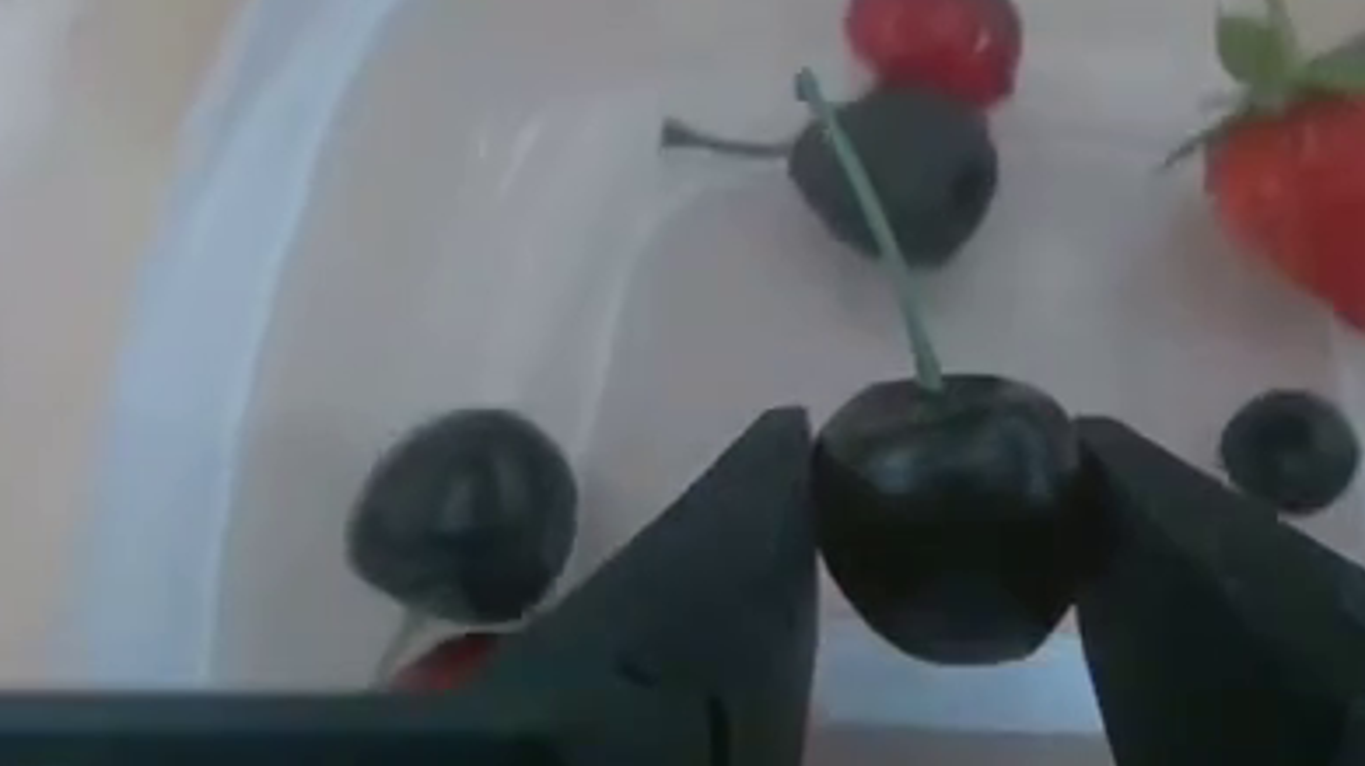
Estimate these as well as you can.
the dark round berry located at (467, 508), width
(a) 43 mm
(b) 24 mm
b
The dark round berry located at (467, 508) is how far from the camera?
(a) 14 mm
(b) 29 mm
(c) 123 mm
(d) 60 mm
c
what is distance of the red strawberry located at (936, 29) to the camera
(a) 111 mm
(b) 167 mm
b
